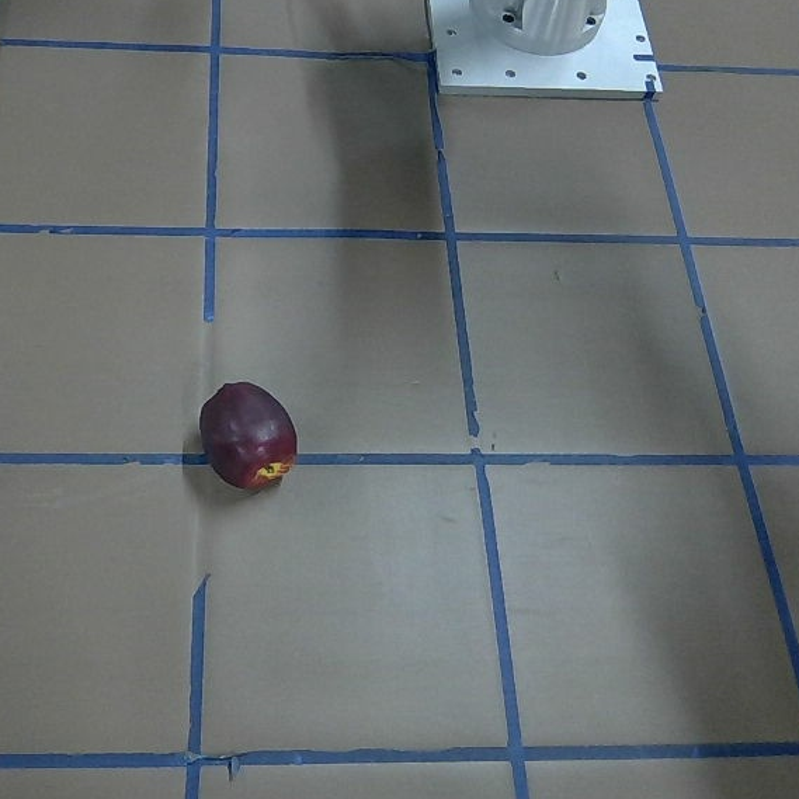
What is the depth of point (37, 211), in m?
0.978
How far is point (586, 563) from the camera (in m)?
0.826
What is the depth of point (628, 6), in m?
1.141
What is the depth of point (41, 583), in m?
0.795
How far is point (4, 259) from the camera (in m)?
0.944
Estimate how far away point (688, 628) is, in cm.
80.1
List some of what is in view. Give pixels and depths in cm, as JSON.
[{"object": "dark red apple", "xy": [249, 437], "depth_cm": 79.3}]
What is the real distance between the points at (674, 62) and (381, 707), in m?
0.782
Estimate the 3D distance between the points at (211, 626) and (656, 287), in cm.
53.7
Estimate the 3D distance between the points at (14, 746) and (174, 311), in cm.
39.2
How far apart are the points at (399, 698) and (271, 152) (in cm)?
55.0
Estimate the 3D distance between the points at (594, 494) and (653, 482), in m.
0.056
